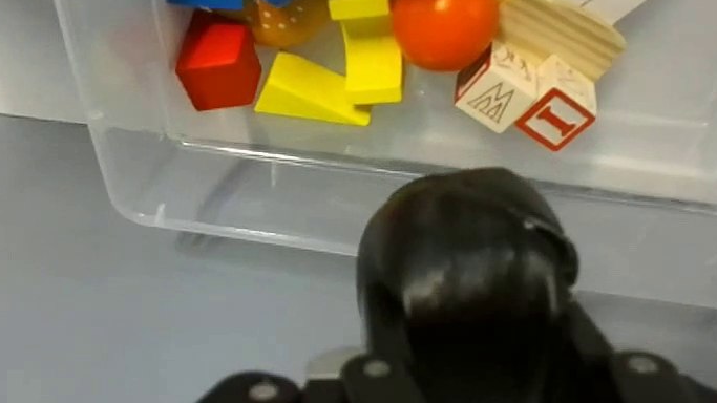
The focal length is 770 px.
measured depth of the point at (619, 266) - 44.0cm
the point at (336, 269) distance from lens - 46.2cm
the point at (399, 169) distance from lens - 48.6cm
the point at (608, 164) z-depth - 47.4cm
